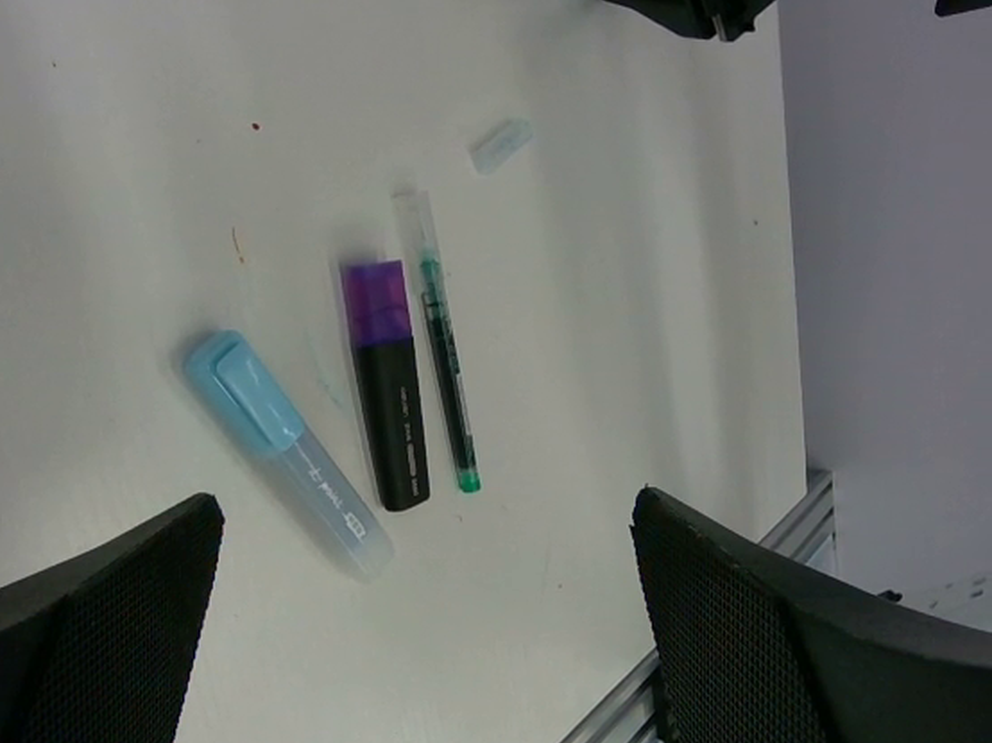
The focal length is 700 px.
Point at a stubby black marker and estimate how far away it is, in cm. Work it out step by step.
Position in the image: (376, 315)
Endpoints: (371, 264), (405, 509)
Span in pixels = sqrt((405 - 371)**2 + (509 - 264)**2) = 247 px
True span ~ 10.4 cm
Distance = focal length * true span / span in pixels = 700 * 10.4 / 247 = 29.5 cm
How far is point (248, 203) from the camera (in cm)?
25.7
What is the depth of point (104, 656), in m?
0.097
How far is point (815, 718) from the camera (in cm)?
7.7
